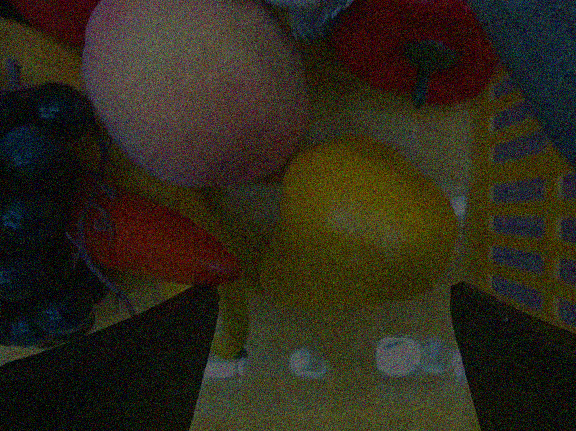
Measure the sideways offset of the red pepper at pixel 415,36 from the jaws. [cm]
3.1 right

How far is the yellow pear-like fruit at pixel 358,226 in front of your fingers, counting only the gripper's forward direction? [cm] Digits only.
1.5

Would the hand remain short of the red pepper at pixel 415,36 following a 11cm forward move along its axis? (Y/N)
N

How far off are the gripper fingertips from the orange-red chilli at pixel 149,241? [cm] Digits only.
6.5

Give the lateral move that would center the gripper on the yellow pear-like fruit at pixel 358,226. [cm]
1.0 right

